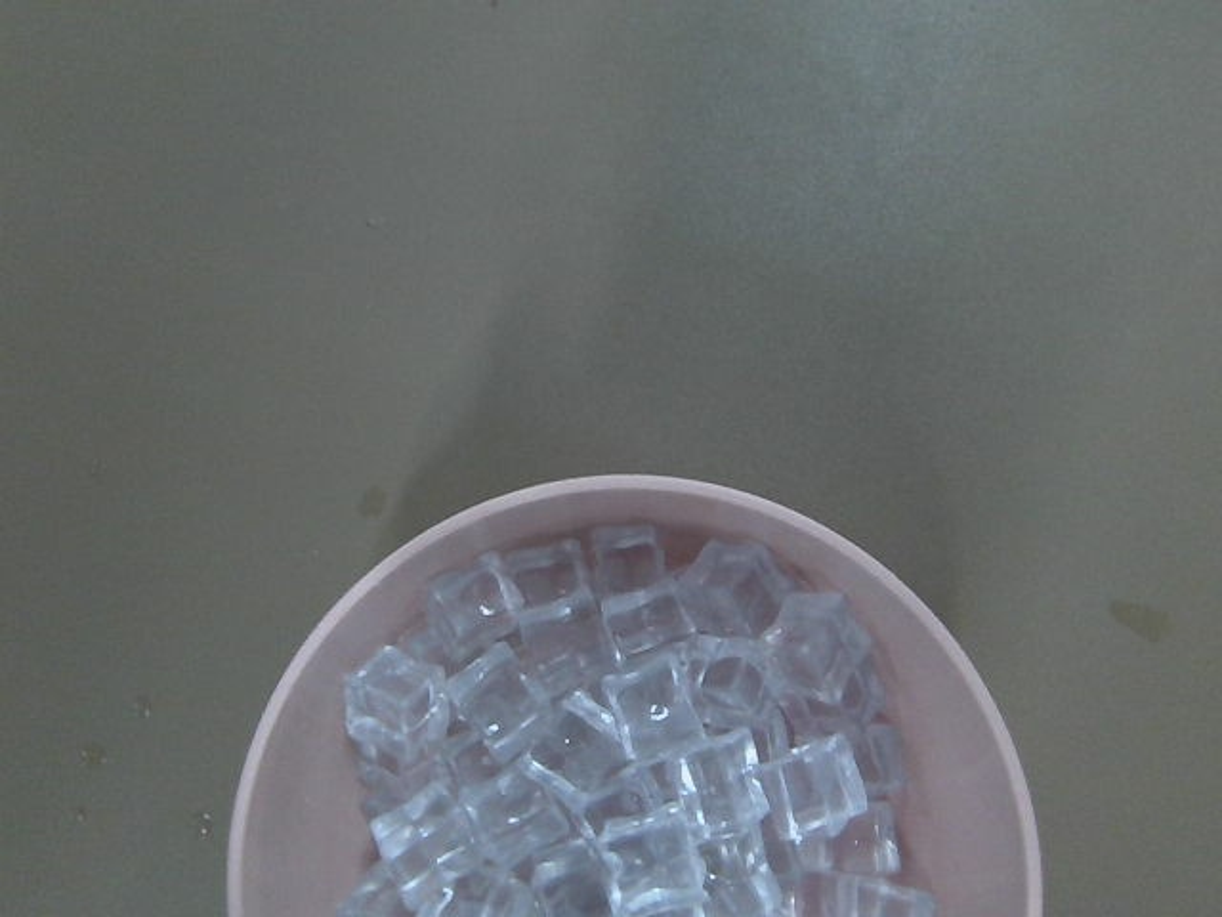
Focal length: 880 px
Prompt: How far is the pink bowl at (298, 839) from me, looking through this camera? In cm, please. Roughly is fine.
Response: 25 cm

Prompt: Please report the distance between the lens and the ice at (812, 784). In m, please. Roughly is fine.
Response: 0.26 m

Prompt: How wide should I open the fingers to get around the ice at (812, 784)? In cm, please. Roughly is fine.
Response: 3 cm

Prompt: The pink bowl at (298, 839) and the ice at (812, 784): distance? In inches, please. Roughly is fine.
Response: 6 in

